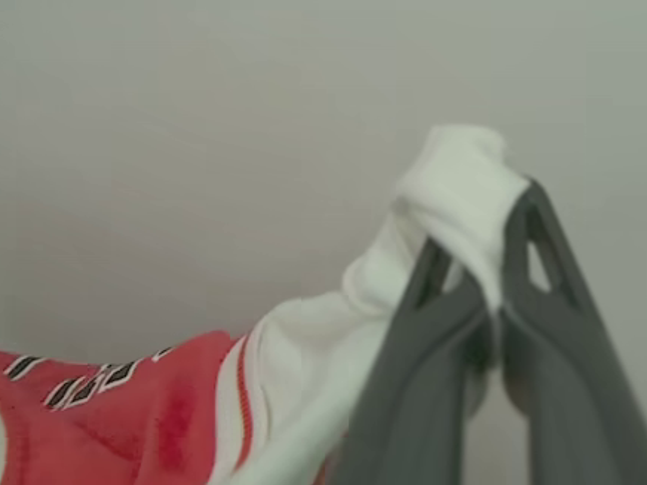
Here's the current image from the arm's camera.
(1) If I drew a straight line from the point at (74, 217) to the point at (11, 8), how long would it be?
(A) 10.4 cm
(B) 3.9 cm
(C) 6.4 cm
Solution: A
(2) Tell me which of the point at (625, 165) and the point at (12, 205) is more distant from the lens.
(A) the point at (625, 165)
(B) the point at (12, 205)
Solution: B
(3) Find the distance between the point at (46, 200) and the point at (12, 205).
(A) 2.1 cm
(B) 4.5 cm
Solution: A
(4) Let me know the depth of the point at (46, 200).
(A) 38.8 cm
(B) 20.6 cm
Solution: A
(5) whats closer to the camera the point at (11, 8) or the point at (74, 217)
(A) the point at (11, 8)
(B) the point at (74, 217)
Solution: A
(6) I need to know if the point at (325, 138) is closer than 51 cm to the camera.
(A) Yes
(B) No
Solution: A
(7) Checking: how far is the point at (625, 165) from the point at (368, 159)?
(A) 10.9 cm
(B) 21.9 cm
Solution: A
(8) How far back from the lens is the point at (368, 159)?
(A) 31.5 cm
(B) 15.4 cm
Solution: A
